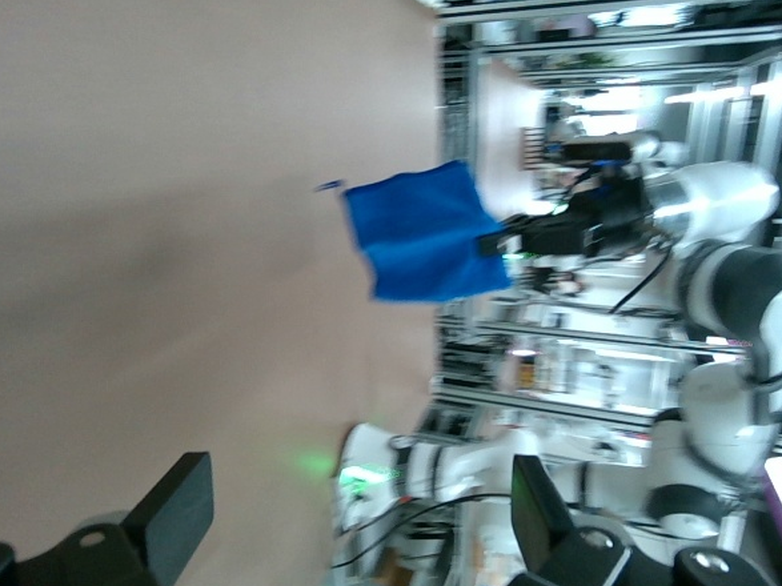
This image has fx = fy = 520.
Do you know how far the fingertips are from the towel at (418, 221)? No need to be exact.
approx 37 centimeters
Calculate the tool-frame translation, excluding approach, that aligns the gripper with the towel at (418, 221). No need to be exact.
right: 3 centimeters, up: 10 centimeters
